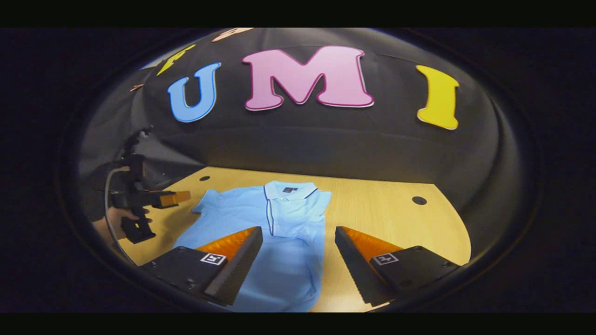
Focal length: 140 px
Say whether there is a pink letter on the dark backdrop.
Yes, there is a pink letter M on the backdrop.
I'd like the distance from the camera to the table near (386, 214).
33.3cm
Is the distance from the camera to point (291, 238) greater than the distance to point (270, 212)?
no
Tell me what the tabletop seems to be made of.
It seems to be made of light-colored wood or a wood-look laminate.
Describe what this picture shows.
A fisheye view from a gripper with two black and orange fingers shows a light blue collared shirt on a pale tabletop, with colorful letters on a dark backdrop behind it and another device at the left.
